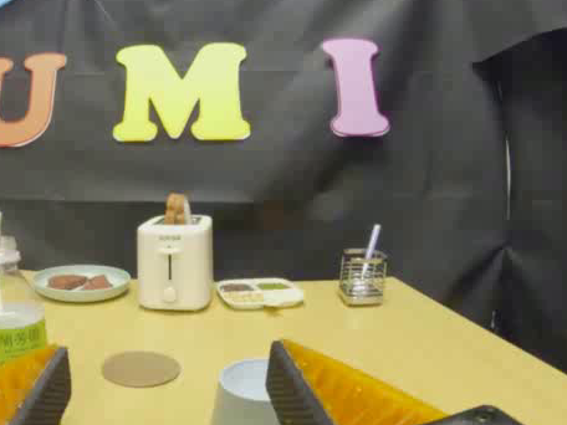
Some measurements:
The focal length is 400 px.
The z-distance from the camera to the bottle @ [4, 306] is 222 mm.
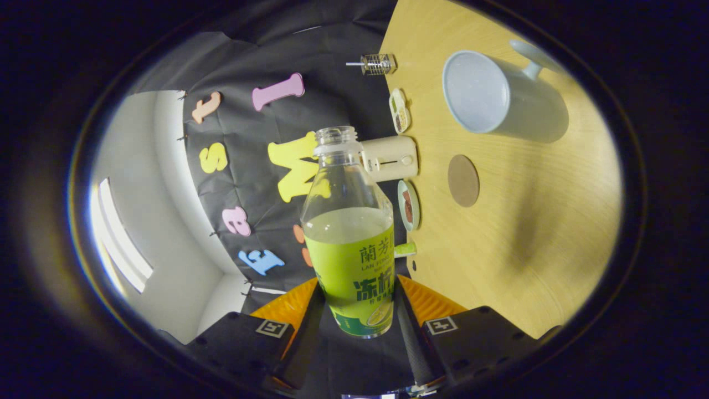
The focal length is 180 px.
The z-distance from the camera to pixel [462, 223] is 347 mm.
